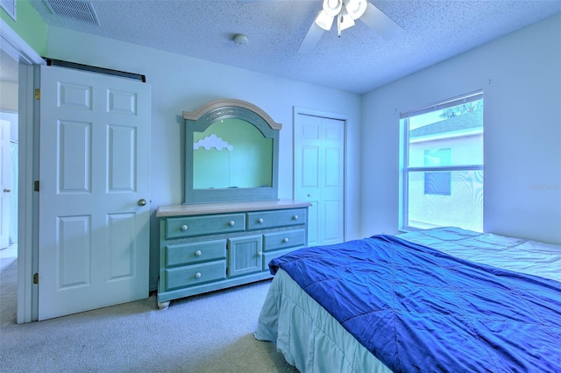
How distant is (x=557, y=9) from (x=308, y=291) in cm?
290

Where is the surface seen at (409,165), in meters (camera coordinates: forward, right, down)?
(3.15, 1.79, -0.28)

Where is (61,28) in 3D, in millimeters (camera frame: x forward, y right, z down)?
(2100, -2013, -1456)

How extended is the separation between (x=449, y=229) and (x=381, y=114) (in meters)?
1.95

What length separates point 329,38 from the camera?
2225 millimetres

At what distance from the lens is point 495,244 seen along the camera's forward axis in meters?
1.82

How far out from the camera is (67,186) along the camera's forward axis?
1945mm

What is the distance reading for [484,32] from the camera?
2.12m

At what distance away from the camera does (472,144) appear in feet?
8.09

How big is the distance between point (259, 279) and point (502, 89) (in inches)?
121

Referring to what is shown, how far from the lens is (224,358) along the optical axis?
1.49 metres

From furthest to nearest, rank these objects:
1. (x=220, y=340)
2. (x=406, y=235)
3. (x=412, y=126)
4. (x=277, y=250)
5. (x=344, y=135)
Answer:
(x=344, y=135), (x=412, y=126), (x=277, y=250), (x=406, y=235), (x=220, y=340)

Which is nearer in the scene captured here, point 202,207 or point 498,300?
point 498,300

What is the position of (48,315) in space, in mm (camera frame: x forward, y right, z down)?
(1875, -1905, 1062)

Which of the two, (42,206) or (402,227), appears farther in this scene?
(402,227)

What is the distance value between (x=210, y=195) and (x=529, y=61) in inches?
130

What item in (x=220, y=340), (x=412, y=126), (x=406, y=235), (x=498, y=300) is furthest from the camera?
(x=412, y=126)

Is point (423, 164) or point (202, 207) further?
point (423, 164)

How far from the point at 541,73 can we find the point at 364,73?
5.30 feet

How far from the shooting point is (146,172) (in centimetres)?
222

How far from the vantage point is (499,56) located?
221 cm

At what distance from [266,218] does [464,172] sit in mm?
2261

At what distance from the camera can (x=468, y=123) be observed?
2.49m
